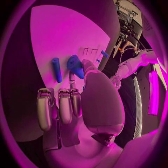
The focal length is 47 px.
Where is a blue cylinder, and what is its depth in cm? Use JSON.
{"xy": [56, 69], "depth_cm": 8.4}
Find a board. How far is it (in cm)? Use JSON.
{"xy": [60, 35], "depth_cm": 6.2}
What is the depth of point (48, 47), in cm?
6.1
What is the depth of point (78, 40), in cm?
10.2
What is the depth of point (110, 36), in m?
0.228
